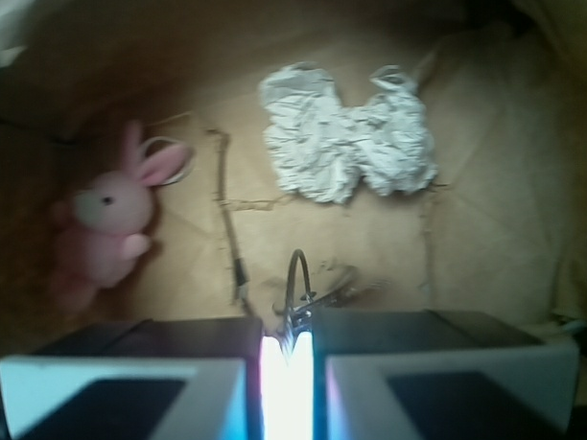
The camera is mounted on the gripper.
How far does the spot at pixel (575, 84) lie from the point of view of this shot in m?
0.128m
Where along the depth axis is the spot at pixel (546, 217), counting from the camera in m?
0.150m
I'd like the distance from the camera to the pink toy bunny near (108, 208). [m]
0.152m
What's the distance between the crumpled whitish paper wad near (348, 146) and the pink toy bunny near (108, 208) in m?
0.120m
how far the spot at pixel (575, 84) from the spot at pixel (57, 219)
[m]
0.257m
